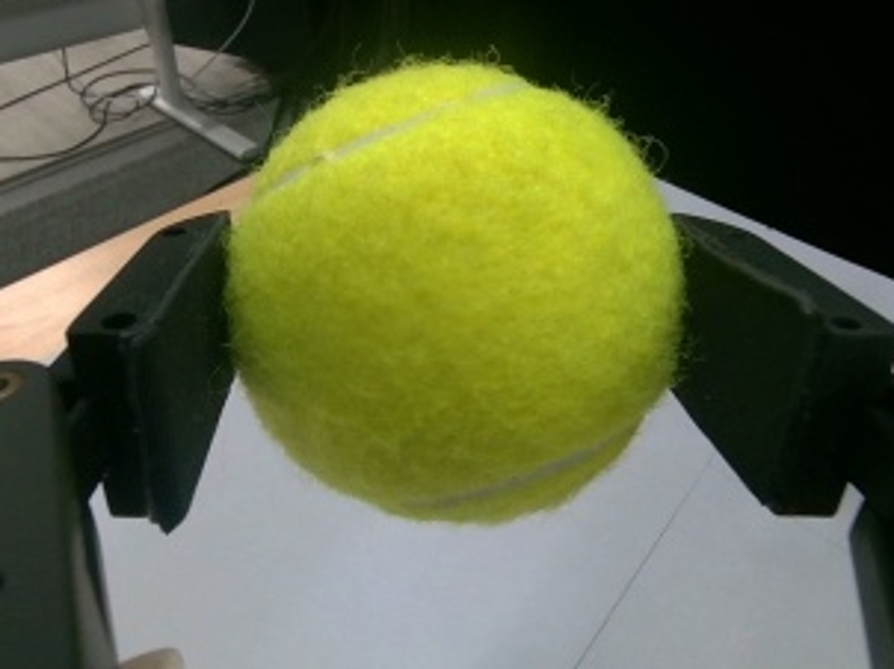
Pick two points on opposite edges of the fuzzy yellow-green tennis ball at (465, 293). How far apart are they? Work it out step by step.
Real span ≈ 6.8 cm
Endpoints: (229, 293), (682, 293)
Span in the image = 682 - 229 = 453 px
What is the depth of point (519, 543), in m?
0.29
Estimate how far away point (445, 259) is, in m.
0.08
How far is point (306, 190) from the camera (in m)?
0.09
